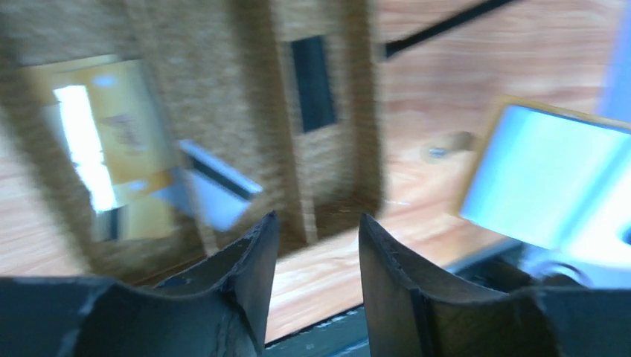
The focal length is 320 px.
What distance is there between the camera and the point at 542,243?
0.229 m

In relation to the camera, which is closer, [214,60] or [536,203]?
[536,203]

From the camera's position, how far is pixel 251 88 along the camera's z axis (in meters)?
0.281

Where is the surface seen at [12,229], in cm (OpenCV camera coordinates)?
(-22.6, 3.5, 23.3)

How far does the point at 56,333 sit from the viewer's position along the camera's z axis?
30 millimetres

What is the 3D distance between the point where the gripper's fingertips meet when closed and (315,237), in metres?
0.158

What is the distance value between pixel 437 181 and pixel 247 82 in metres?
0.293

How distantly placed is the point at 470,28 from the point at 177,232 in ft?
1.309

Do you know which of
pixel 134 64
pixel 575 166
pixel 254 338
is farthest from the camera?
pixel 134 64

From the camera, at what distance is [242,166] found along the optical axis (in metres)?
0.300

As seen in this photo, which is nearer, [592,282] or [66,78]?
[66,78]

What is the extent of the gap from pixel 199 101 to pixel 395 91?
0.210m

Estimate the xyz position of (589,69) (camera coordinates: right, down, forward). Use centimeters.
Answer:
(46.3, -19.4, 54.9)

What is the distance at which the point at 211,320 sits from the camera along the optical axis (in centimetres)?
5.8

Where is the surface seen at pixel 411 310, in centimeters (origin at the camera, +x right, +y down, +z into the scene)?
(1.9, 2.7, 6.7)

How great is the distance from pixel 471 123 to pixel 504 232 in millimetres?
249

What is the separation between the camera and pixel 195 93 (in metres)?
0.261

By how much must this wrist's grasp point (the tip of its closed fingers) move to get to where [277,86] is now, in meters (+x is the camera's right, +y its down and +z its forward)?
(-0.033, -0.091, 0.101)

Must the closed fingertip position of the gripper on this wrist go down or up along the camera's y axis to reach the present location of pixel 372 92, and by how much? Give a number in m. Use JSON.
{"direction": "up", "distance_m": 0.096}

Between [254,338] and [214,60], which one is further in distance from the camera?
[214,60]

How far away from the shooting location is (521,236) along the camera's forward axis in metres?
0.231

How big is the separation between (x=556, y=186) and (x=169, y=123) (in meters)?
0.286

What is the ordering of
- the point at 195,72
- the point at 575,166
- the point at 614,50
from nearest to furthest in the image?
1. the point at 575,166
2. the point at 195,72
3. the point at 614,50

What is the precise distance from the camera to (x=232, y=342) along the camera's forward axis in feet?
0.238

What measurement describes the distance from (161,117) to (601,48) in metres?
0.695

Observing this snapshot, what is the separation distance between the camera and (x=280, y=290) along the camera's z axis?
0.372 metres

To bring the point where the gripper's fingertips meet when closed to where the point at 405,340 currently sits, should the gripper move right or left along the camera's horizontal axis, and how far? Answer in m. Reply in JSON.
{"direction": "right", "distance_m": 0.020}
